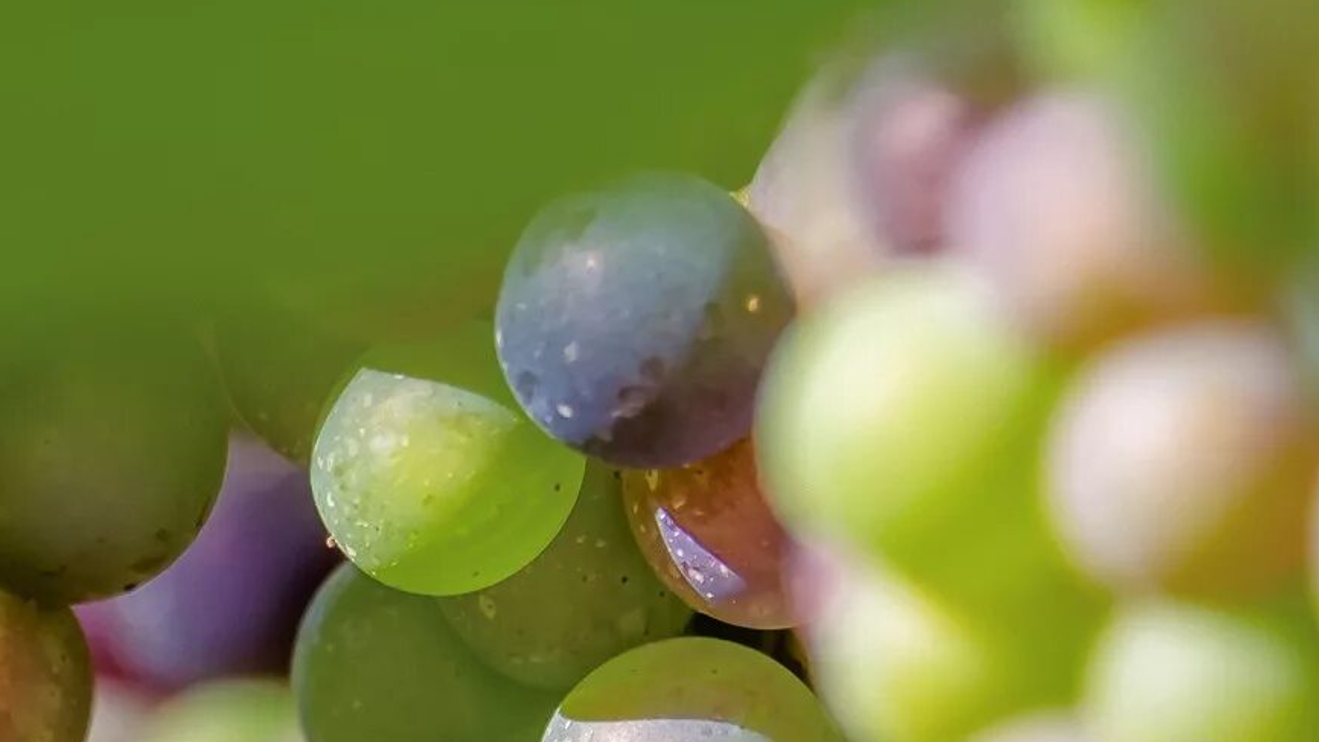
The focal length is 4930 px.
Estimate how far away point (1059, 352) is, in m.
0.17
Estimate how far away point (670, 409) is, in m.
0.19
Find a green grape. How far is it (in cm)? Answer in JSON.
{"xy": [911, 428], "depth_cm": 17.3}
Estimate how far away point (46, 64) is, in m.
0.12
